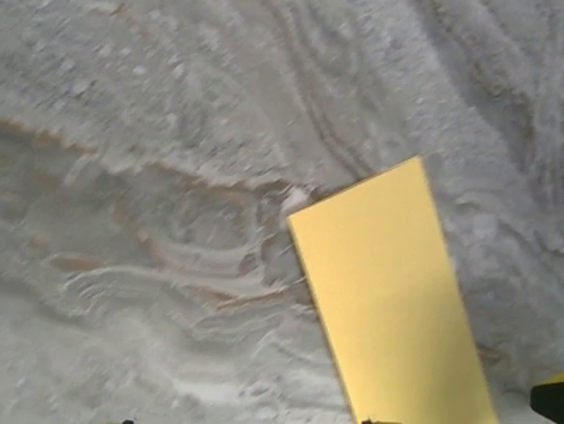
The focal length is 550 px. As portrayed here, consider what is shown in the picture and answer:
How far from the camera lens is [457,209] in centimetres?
29.6

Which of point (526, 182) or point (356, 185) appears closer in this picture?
point (356, 185)

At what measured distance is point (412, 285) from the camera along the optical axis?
26.5 centimetres

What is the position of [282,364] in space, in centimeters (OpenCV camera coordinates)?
(0.0, 5.8, 21.0)

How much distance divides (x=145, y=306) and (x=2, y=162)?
6.2cm

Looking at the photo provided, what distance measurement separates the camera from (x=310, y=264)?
226mm

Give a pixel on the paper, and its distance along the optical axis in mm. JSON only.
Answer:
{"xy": [388, 314], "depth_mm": 252}

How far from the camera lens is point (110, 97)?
18.0cm

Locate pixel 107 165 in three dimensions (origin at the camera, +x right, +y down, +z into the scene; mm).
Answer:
(-56, -15, 176)

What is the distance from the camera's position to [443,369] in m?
0.272

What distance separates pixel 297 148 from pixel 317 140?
0.041 ft

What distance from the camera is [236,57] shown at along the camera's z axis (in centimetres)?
21.6

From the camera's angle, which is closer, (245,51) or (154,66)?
(154,66)

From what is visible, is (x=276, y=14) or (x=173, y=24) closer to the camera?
(x=173, y=24)

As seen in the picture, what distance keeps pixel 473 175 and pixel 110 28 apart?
208 mm

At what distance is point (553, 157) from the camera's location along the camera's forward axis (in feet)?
1.216

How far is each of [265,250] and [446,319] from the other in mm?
117

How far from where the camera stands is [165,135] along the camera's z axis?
0.627 ft
